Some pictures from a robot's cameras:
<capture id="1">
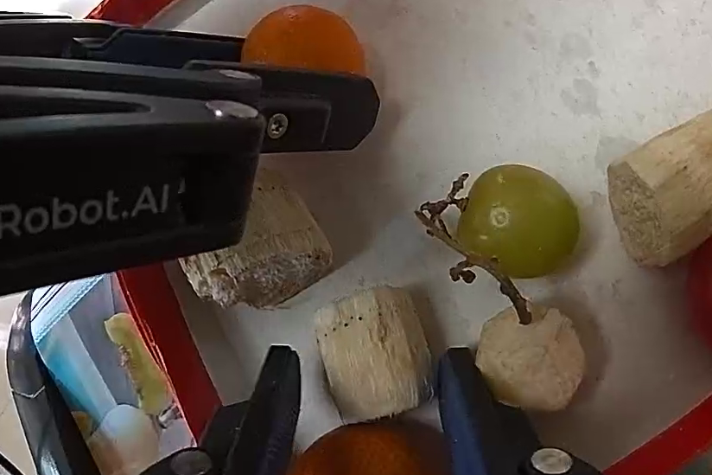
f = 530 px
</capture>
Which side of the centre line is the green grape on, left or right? Right
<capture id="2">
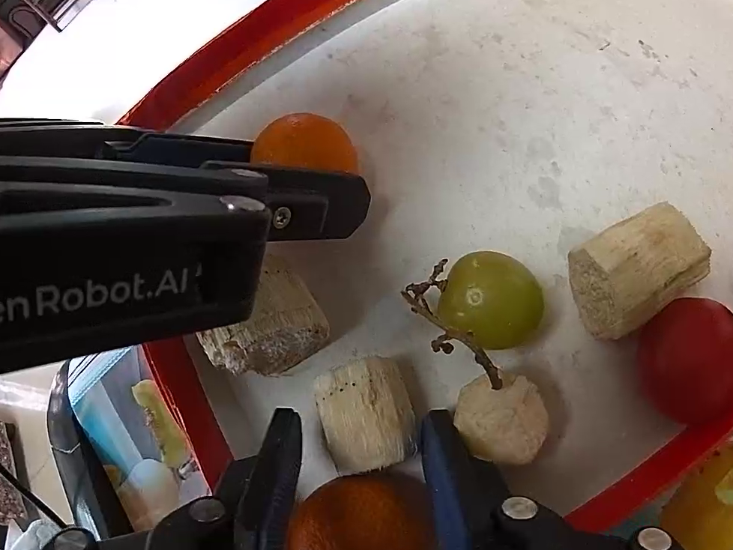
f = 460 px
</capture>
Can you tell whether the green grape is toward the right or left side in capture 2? Right
